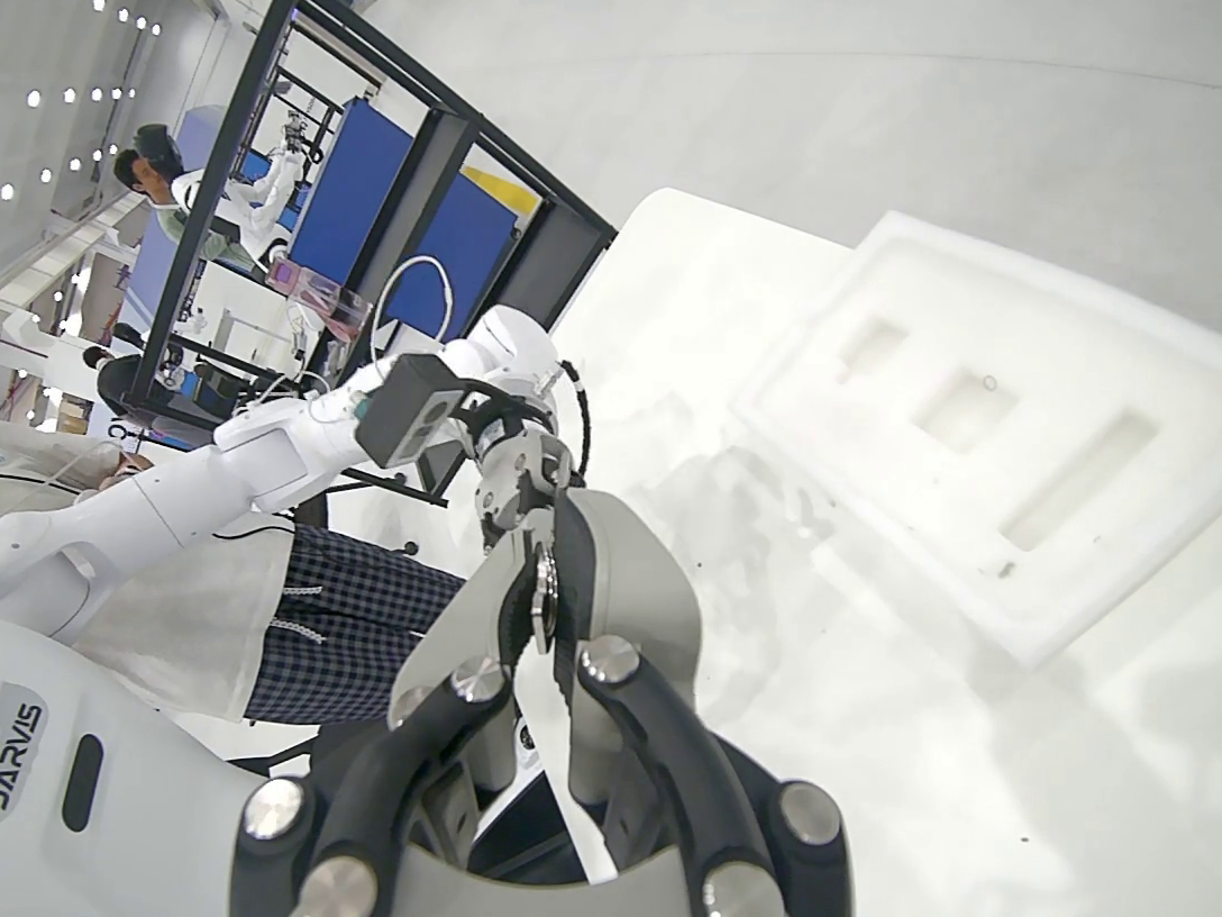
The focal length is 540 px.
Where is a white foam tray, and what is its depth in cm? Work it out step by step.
Pixel: (1028, 426)
Edge pixels: (899, 549), (1120, 291)
Apparent size = √((1120 - 899)² + (549 - 291)²) = 340 px
Actual size ≈ 20.4 cm
Depth = focal length × actual size / apparent size = 540 × 20.4 / 340 = 32.4 cm
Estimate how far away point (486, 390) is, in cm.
37.6
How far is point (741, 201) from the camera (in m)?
1.460
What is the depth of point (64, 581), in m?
0.514
